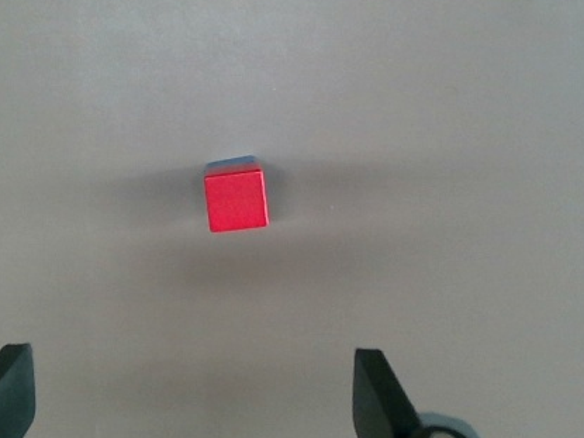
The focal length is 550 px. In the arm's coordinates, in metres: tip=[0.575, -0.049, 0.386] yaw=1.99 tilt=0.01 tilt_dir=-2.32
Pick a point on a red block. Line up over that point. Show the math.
Red block: at (235, 183)
Spot straight below the gripper: (219, 195)
Gap right in the image ≈ 0.013 m
Gap up in the image ≈ 0.010 m
Image right, in the arm's axes = (cos(yaw), sin(yaw)) = (cos(1.99), sin(1.99)) = (-0.407, 0.913)
Image up, in the arm's axes = (-sin(yaw), cos(yaw)) = (-0.913, -0.407)
Move = gap right · image right + gap up · image up = 0.013 · (-0.407, 0.913) + 0.010 · (-0.913, -0.407) = (-0.014, 0.008) m
Target = tip + move = (0.575, -0.049) + (-0.014, 0.008) = (0.561, -0.041) m
Distance to move = √((-0.014)² + 0.008²) = 0.016 m
Lined up before the move (within 0.02 m)? 0.016 < 0.02, so yes
